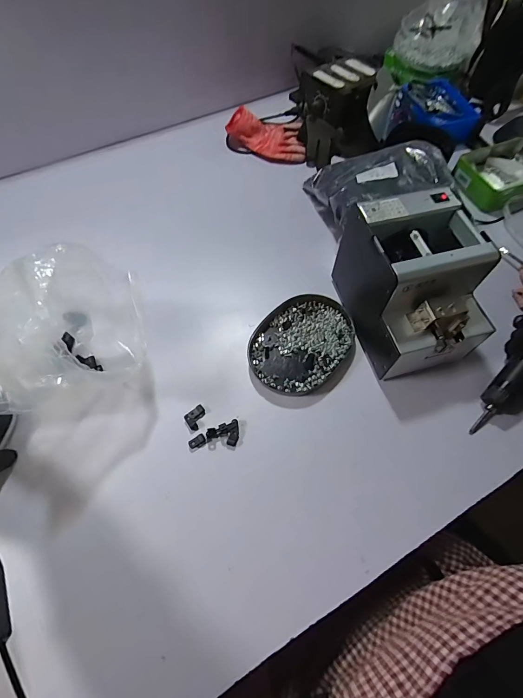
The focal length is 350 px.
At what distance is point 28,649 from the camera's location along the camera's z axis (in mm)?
329

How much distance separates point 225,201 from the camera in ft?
2.46

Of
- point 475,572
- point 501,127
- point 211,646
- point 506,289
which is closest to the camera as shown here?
point 475,572

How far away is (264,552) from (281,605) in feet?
0.16

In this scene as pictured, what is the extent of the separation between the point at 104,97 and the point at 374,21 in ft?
1.85

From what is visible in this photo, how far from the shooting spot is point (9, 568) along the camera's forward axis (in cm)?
35.9

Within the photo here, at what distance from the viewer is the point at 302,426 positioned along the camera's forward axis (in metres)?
0.44

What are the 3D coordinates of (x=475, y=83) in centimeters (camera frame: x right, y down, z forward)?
(43.5, -53.9, 70.9)

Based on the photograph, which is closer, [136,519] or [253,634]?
[253,634]

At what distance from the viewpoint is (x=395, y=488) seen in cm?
41.5

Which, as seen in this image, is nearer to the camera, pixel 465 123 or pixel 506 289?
pixel 506 289

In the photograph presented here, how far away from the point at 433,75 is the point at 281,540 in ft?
2.86

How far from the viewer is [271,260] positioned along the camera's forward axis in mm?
742

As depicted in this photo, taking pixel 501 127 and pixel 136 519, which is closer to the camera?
pixel 136 519

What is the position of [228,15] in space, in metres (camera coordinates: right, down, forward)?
(-0.057, -0.578, 0.605)

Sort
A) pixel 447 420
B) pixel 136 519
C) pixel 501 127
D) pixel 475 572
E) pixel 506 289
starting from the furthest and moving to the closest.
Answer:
1. pixel 501 127
2. pixel 506 289
3. pixel 447 420
4. pixel 136 519
5. pixel 475 572

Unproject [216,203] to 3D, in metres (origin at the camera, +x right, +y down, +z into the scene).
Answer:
(-0.099, -0.317, 0.761)

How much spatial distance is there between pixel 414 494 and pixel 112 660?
354mm

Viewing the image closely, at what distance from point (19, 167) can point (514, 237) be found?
3.042 ft

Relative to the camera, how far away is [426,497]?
16.05 inches

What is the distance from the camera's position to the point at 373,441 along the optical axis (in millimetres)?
438

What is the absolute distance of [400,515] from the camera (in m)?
0.40

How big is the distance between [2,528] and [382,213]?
547mm
